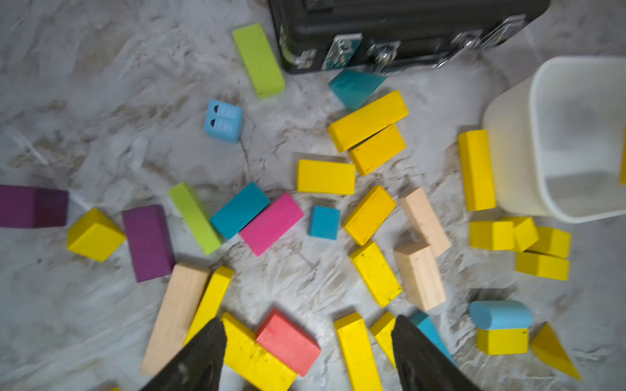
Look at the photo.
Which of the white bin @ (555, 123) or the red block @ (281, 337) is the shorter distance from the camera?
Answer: The red block.
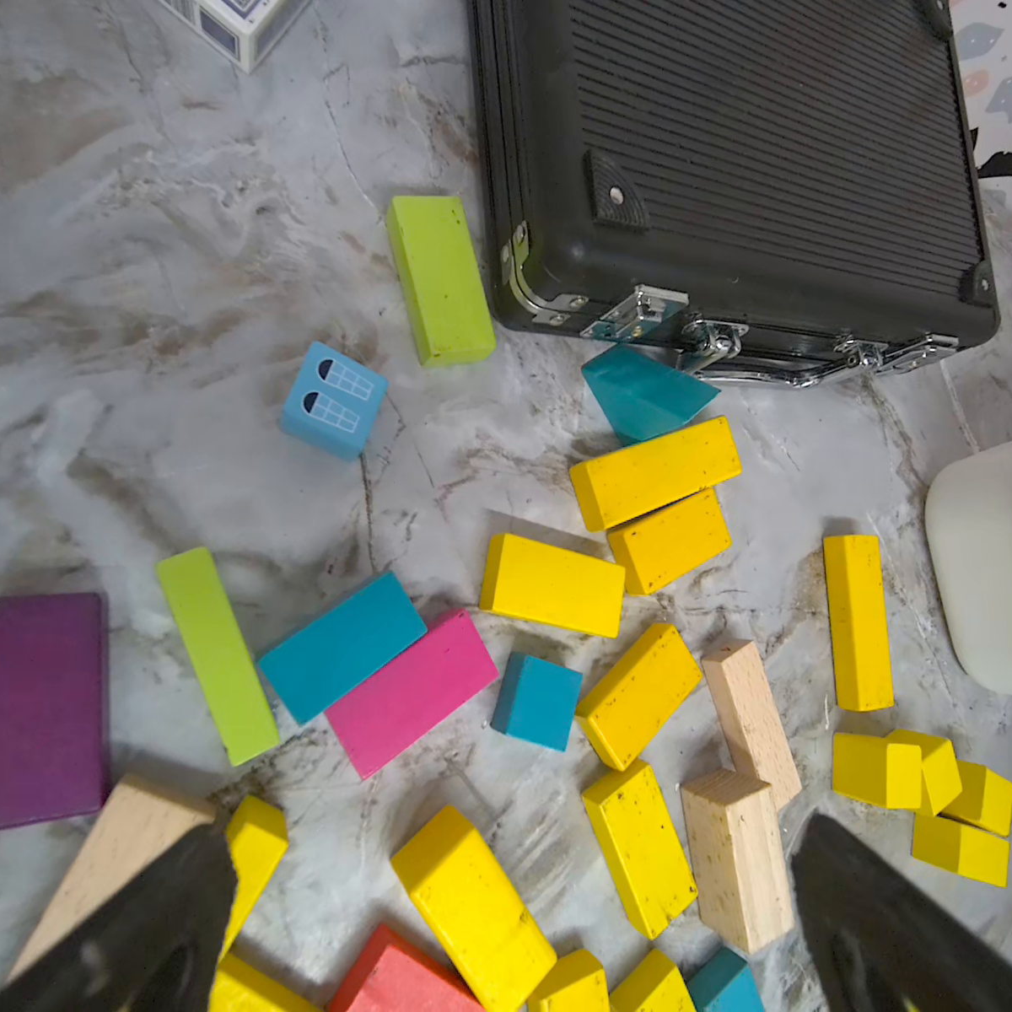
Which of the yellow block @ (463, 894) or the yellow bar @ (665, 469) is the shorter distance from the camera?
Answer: The yellow block.
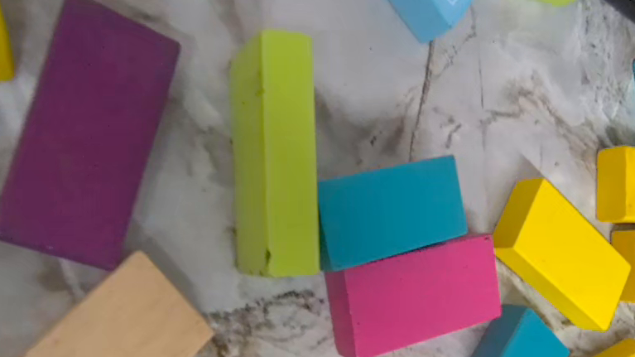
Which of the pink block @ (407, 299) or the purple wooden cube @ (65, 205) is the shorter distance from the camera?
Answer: The purple wooden cube.
